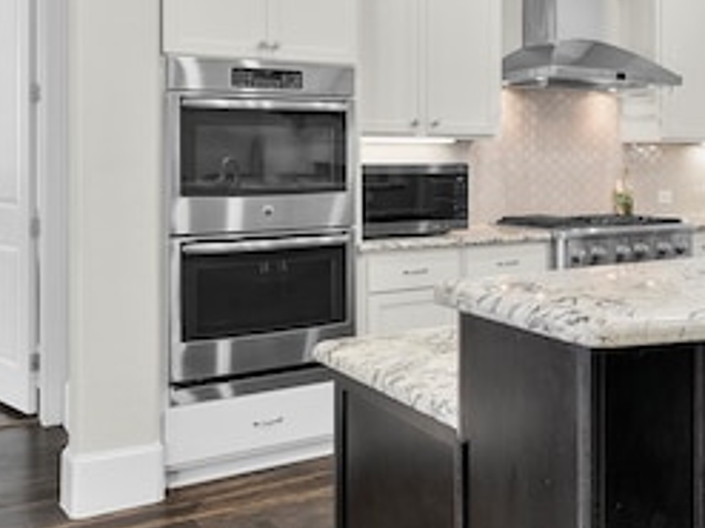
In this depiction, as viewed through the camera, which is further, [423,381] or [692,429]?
[423,381]

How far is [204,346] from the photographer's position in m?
3.93

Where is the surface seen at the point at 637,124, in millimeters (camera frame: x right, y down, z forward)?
(1711, -832, 5333)

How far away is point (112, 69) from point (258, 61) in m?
0.56

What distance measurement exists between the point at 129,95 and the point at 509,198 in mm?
2262

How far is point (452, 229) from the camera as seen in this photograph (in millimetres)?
4797

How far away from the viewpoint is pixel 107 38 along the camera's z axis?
363 centimetres

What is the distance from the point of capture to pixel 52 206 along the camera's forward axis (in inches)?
188

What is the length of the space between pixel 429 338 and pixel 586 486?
35.1 inches

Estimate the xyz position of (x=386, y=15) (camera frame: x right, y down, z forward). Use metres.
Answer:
(0.17, -1.19, 4.42)

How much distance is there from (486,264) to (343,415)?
2.63 meters

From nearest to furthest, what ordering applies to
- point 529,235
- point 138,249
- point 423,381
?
point 423,381 → point 138,249 → point 529,235

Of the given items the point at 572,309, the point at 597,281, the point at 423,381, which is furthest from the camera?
the point at 423,381

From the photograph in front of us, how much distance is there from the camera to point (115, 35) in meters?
3.64

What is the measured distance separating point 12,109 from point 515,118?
252cm

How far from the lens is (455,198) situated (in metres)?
4.84

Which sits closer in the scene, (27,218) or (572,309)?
(572,309)

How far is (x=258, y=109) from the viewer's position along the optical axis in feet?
13.0

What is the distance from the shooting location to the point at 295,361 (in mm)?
4128

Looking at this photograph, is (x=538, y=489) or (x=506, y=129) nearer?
(x=538, y=489)

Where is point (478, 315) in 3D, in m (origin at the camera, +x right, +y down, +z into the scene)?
(0.18, 0.07, 1.29)

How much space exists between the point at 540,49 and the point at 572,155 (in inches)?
32.2

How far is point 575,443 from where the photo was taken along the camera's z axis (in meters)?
1.14
